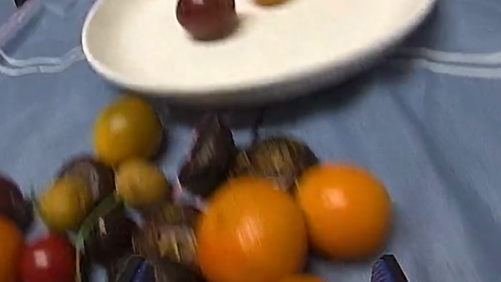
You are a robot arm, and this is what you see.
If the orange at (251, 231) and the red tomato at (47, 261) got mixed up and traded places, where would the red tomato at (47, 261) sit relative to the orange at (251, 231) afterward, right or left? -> Right
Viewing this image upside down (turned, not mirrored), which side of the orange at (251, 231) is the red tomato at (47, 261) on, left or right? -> Right
